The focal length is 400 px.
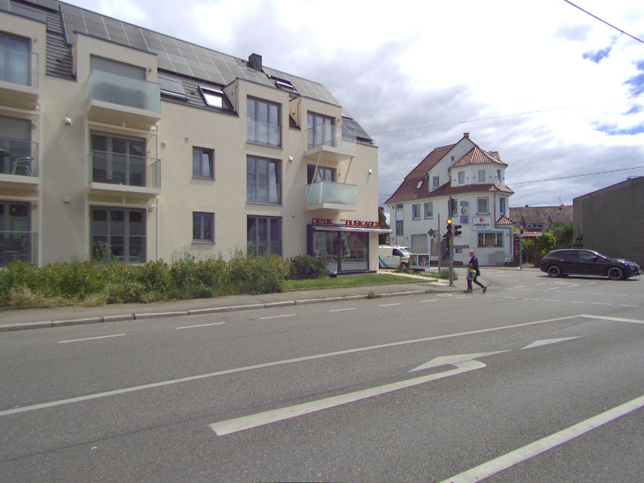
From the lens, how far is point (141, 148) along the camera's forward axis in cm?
1575

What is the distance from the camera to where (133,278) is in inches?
441

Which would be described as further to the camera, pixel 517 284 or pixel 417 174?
pixel 417 174

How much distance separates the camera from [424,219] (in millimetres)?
45946

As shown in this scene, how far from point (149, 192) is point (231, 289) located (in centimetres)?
532

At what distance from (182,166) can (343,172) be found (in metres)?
9.22

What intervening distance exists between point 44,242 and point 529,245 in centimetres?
4662

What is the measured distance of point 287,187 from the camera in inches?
791

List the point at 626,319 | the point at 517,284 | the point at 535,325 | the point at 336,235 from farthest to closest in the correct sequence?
1. the point at 336,235
2. the point at 517,284
3. the point at 626,319
4. the point at 535,325

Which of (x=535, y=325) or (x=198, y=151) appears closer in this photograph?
(x=535, y=325)

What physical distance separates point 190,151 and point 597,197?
4521 cm

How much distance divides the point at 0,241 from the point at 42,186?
2216 mm

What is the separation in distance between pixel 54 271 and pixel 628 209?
46.2 meters

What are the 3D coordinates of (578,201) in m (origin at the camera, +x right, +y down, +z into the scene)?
(30.22, -4.57, 48.35)

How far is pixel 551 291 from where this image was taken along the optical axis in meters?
16.2

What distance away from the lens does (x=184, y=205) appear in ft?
54.8

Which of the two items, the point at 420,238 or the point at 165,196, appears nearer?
the point at 165,196

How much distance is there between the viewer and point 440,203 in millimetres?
44286

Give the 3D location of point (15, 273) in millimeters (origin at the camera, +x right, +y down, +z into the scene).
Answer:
(-7730, 779, 9624)

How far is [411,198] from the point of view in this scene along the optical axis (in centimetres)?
4729

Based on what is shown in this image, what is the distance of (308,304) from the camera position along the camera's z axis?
11.6 m

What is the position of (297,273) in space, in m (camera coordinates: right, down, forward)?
(-1.15, 1.42, 18.46)

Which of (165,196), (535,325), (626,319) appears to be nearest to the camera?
(535,325)
